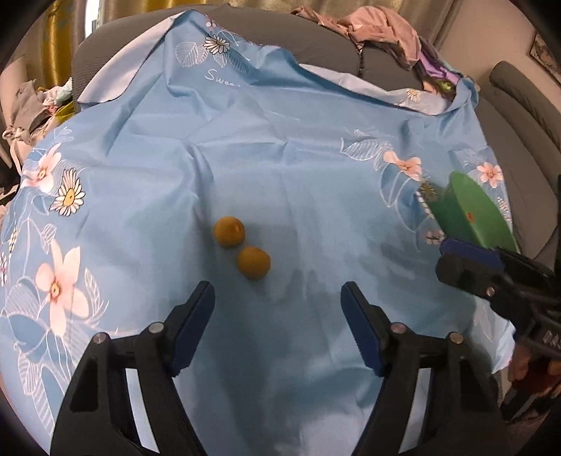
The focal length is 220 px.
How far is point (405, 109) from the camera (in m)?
0.499
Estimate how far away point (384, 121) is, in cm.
43.6
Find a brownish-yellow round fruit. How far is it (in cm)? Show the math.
Pixel: (254, 262)
Edges: (240, 251), (266, 273)
Span in the image = √((266 - 240)² + (273 - 251)²) = 34 px
True span ≈ 2.7 cm
Distance = focal length × true span / span in the image = 220 × 2.7 / 34 = 17.5 cm
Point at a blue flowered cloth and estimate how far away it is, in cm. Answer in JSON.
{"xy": [219, 125], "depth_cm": 24.2}
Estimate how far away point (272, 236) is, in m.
0.203
